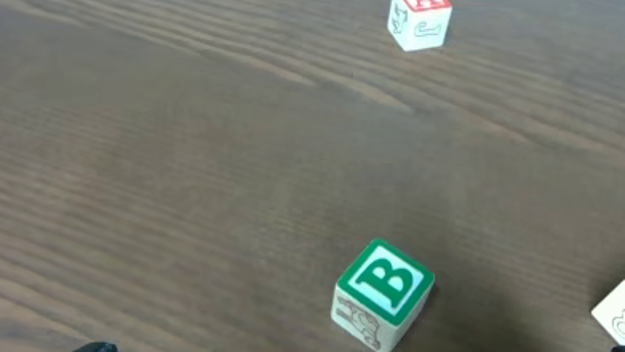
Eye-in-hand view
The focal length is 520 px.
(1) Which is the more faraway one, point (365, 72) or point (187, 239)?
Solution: Point (365, 72)
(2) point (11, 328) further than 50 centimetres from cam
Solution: No
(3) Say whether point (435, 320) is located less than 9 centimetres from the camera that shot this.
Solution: No
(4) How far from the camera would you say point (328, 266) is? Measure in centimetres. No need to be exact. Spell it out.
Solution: Twenty-four centimetres
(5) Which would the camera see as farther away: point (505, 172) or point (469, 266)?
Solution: Point (505, 172)
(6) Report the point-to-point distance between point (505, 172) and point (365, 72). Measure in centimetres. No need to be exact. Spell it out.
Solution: Eleven centimetres
